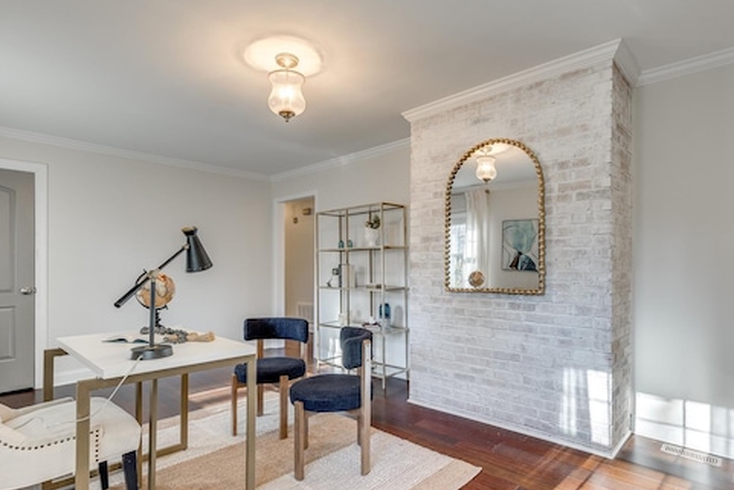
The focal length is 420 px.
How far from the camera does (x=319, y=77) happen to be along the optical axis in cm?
288

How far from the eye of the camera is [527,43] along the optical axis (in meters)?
2.43

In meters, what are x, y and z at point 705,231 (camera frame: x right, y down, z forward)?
(2.07, -0.08, 2.45)

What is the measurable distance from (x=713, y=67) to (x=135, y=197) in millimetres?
5161

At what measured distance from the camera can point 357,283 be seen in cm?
478

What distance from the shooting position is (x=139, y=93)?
3.21m

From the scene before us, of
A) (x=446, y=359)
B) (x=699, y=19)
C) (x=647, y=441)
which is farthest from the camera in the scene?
(x=446, y=359)

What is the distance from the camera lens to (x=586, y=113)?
8.33ft

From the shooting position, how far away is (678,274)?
254cm

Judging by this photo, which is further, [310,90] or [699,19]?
[310,90]

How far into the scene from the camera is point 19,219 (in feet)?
13.4

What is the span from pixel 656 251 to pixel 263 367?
2717 mm

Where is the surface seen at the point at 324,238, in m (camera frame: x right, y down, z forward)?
(-0.51, -0.06, 5.18)

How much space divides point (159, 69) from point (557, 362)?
125 inches

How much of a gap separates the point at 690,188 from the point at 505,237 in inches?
45.0

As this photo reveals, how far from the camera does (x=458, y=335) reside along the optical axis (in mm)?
3130

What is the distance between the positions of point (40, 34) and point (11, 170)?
2266 millimetres

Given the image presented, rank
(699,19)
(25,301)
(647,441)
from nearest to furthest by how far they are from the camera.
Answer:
(699,19), (647,441), (25,301)

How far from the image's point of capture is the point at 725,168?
2.40 m

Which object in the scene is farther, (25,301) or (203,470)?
(25,301)

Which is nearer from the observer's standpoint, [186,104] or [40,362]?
[186,104]

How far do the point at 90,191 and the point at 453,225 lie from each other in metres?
3.71

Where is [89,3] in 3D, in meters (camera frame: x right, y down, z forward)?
(-1.33, -1.15, 2.16)
